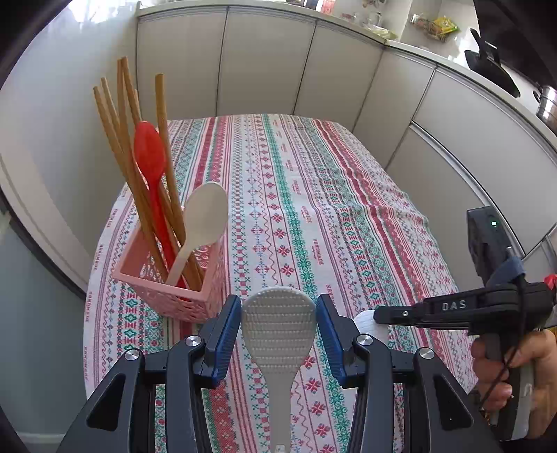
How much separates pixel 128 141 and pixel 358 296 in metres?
0.306

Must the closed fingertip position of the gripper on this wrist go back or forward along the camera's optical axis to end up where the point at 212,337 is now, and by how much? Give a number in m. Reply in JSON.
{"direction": "back", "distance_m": 0.051}

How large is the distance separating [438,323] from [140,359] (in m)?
0.184

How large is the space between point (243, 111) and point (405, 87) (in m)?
0.824

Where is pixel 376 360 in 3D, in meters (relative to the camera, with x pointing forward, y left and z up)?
(0.064, -0.035, -0.042)

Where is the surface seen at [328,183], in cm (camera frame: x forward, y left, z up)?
(41.3, -9.9, 12.2)

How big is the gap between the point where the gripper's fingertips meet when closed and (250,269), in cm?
13.9

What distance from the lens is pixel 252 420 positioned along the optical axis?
0.532 ft

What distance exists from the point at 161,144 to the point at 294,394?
0.260 meters

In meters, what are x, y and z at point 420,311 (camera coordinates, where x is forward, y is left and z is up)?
(0.140, -0.113, -0.053)

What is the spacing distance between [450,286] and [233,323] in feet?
1.348

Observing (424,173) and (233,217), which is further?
(424,173)

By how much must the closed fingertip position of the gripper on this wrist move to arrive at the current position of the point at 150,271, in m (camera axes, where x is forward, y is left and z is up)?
(0.037, 0.116, 0.011)

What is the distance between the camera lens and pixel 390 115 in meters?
0.833

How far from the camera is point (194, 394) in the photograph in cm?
5.1

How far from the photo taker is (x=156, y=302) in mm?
170

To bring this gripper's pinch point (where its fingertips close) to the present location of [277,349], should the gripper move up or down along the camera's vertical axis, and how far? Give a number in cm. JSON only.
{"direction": "down", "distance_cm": 2.9}

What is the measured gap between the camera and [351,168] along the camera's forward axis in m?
0.459

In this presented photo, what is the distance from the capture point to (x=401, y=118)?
0.770 metres

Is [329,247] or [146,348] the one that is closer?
[146,348]

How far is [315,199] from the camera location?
1.232ft

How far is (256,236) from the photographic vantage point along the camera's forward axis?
29.5 centimetres

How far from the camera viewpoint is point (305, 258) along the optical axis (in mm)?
289

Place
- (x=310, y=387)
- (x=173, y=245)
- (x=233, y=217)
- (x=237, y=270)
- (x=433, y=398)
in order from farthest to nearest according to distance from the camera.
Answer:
(x=233, y=217), (x=237, y=270), (x=310, y=387), (x=173, y=245), (x=433, y=398)

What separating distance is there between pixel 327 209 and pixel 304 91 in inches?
35.96

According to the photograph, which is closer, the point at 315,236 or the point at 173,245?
the point at 173,245

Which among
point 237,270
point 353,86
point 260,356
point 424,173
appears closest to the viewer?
point 260,356
